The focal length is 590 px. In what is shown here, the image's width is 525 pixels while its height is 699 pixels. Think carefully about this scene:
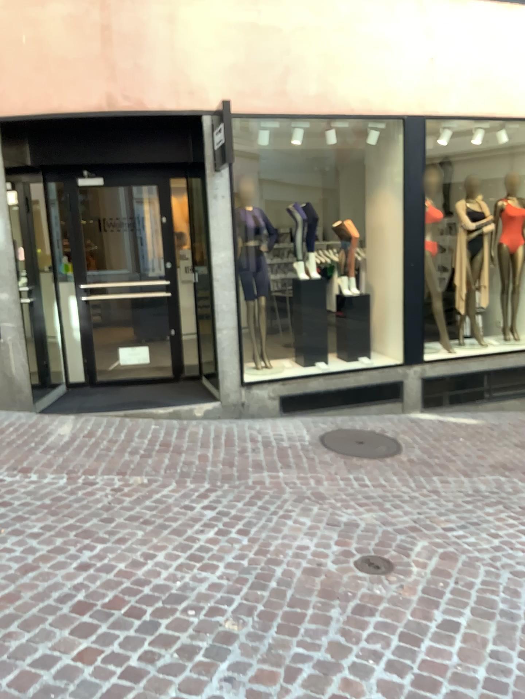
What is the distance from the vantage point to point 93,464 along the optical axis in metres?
4.23

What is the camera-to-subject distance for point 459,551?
123 inches

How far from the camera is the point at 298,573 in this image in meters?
2.81

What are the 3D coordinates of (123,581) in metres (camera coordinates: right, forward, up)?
(-0.63, 2.66, -1.06)

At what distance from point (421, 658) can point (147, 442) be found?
3.10 metres

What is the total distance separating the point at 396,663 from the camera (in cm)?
216

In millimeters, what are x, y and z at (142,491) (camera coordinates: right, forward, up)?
(-780, 3787, -927)

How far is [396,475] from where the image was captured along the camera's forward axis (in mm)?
4387

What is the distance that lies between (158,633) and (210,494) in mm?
1539

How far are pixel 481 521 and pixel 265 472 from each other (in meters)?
1.51

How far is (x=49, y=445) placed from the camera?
15.0 feet

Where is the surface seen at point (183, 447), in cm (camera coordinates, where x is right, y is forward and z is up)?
(-65, 479, -82)

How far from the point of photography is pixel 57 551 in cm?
291

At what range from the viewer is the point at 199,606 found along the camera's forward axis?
2.48 meters

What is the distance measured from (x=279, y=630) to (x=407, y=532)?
1.26 meters

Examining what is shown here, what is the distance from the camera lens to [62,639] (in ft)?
7.32
